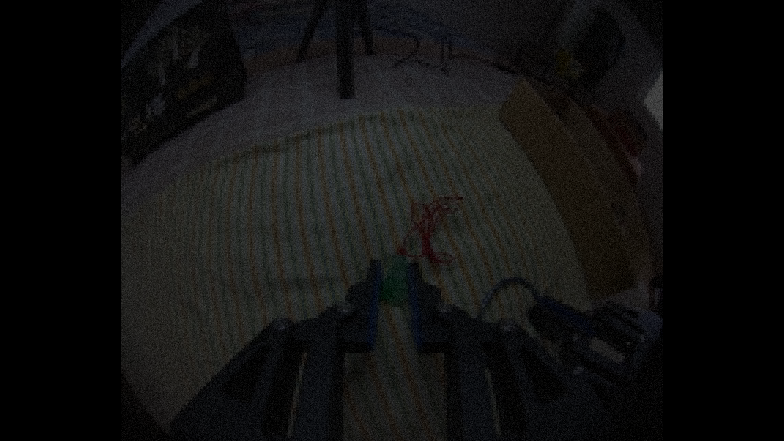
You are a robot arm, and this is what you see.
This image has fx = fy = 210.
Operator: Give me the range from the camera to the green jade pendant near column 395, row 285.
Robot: 11.2 cm
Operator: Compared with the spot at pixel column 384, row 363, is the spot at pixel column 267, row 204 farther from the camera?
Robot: yes
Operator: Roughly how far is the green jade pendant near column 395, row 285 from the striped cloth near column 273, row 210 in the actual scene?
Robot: 9.1 cm
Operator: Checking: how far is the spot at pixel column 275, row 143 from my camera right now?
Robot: 14.3 cm
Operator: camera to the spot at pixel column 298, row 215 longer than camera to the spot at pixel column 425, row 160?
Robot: no
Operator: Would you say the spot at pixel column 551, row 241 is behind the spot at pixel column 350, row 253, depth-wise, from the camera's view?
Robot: yes
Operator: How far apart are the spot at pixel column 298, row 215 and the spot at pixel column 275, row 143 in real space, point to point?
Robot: 7.0 cm
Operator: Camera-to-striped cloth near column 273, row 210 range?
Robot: 12.2 cm
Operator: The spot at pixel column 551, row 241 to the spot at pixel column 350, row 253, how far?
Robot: 17.1 cm
